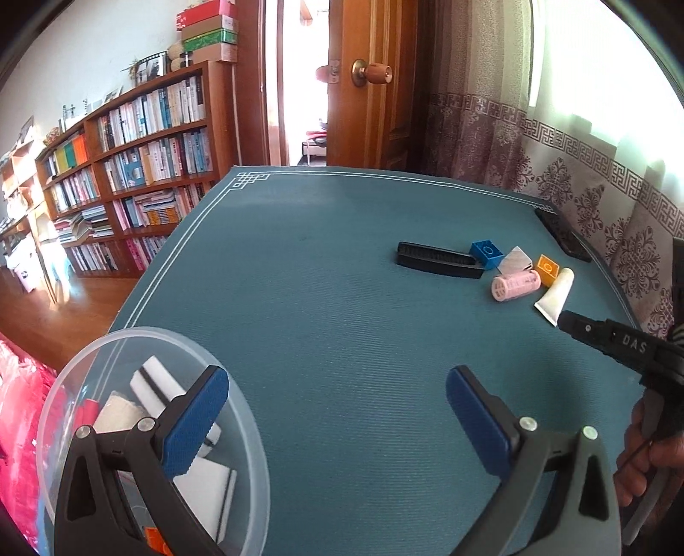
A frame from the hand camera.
The camera sees the point at <488, 433> at a depth of 7 cm.
Looking through the camera, the point at <136, 260> is about 128 cm away.
From where the picture was taken, the point at <445, 457> is about 15 cm away.
Along the camera's viewing axis, the point at <138, 314> is 22 cm out.
Out of the point at <497, 199> and the point at <361, 512>, closest to the camera is the point at <361, 512>.
The distance from the camera to the point at <345, 174> comes out to 47 cm.
